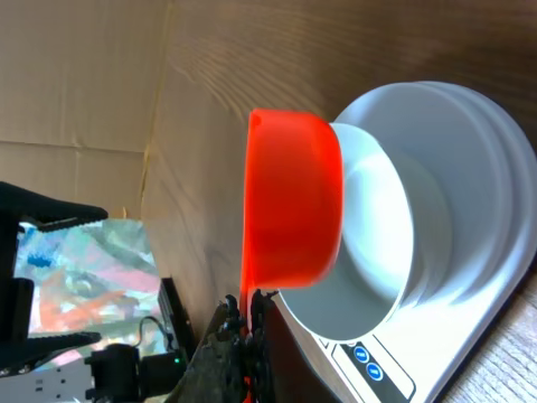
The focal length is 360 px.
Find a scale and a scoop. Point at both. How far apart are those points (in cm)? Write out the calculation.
Scale: pixel (397, 365), depth ≈ 22.8 cm
Scoop: pixel (292, 166), depth ≈ 10.7 cm
Gap in the image plane ≈ 14.3 cm
Depth gap = 22.8 − 10.7 = 12.1 cm
Straight-line distance = √(gap in the image plane² + depth gap²) = √(14.3² + 12.1²) = 18.7 cm
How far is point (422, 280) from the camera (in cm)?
16.4
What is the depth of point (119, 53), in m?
0.84
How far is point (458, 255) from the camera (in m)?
0.18
